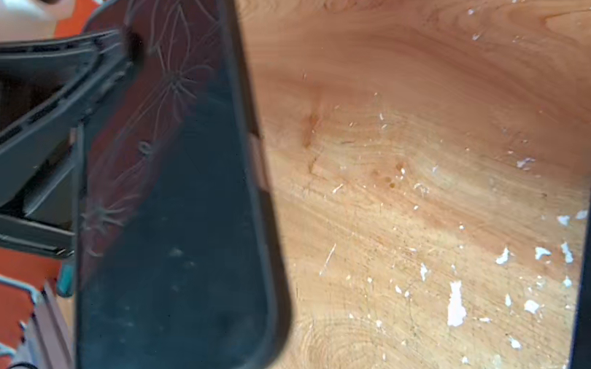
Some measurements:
est. distance point (206, 74) to the case at pixel (170, 200): 1.6 inches
range point (480, 9) to point (148, 112): 8.1 inches
the case at pixel (170, 200) z-depth: 6.1 inches
